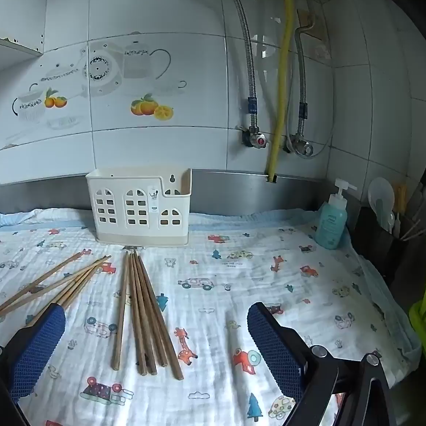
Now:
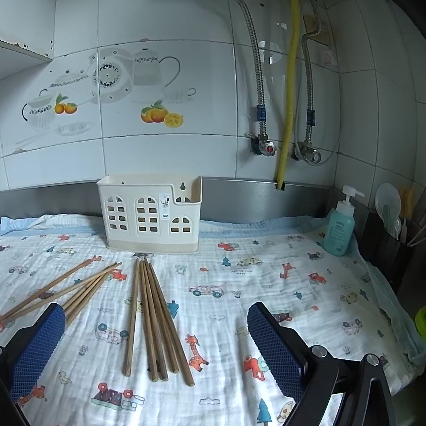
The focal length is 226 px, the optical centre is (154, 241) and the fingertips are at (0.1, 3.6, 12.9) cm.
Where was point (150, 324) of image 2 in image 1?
[139, 317]
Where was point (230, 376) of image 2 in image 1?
[220, 370]
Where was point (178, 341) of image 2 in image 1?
[167, 335]
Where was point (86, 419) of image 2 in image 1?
[75, 414]
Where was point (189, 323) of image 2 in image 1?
[178, 316]
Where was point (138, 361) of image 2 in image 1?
[127, 355]
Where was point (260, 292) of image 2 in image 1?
[251, 285]
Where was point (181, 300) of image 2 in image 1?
[170, 293]
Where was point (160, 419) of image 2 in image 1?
[149, 414]
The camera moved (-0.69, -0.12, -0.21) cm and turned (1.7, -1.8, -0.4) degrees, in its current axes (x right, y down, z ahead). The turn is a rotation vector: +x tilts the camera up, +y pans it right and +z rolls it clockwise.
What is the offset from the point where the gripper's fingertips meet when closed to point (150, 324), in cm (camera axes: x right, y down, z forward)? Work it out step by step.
Same point in image 1: (139, 317)
Lens distortion: small
With the camera's turn undone = (139, 317) rotated by (-1.7, 1.8, 0.4) degrees = (145, 324)
Disparity in x = 145 - 150 = -5 px, too small to triangulate
Depth by eye ≈ 29.2 cm
Right of the camera ≈ -0.4 cm
Down from the camera ≈ 11.2 cm
From the fingertips = (right, down, depth) - fingertips = (-0.4, 11.2, 29.2) - (0.1, 3.6, 12.9) = (-0.5, 7.6, 16.3) cm
Between the fingers? no
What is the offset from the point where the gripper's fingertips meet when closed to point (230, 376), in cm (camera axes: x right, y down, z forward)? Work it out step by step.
Same point in image 1: (220, 370)
Lens distortion: too large to triangulate
Depth by eye ≈ 21.4 cm
Right of the camera ≈ 8.8 cm
Down from the camera ≈ 15.4 cm
From the fingertips = (right, down, depth) - fingertips = (8.8, 15.4, 21.4) - (0.1, 3.6, 12.9) = (8.7, 11.8, 8.5) cm
Between the fingers? no
